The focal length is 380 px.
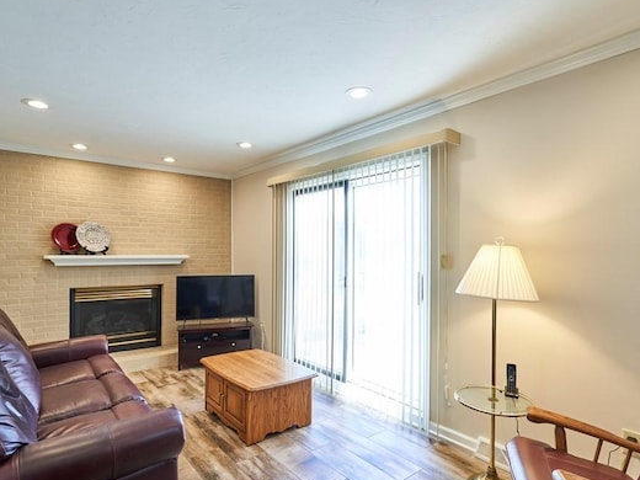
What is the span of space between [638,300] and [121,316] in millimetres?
4946

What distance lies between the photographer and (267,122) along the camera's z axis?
3.31 meters

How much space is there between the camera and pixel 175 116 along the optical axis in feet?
10.3

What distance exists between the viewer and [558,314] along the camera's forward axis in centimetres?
220

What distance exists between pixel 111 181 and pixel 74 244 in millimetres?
867

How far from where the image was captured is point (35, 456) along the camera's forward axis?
1363 millimetres

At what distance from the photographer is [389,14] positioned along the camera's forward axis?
5.92 ft

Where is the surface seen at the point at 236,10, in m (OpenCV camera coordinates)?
(-0.39, -1.07, 1.77)

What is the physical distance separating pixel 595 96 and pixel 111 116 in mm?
3412

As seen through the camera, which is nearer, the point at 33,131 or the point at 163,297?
the point at 33,131

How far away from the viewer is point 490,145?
2532mm

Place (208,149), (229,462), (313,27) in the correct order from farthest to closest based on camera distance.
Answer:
1. (208,149)
2. (229,462)
3. (313,27)

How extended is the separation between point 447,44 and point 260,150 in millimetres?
2592

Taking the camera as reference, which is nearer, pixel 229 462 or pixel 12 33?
pixel 12 33

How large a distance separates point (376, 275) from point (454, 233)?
0.79 metres

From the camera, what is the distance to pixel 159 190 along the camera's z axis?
16.2 ft

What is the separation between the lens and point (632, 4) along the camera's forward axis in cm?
175

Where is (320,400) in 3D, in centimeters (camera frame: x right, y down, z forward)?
(1, 150, 348)

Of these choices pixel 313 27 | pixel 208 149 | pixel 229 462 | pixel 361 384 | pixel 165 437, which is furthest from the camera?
pixel 208 149

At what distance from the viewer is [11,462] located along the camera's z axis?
132 centimetres

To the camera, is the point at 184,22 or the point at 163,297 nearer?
the point at 184,22

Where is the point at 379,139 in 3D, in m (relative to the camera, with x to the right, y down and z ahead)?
(0.51, -0.86, 3.28)

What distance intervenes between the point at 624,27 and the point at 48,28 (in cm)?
288
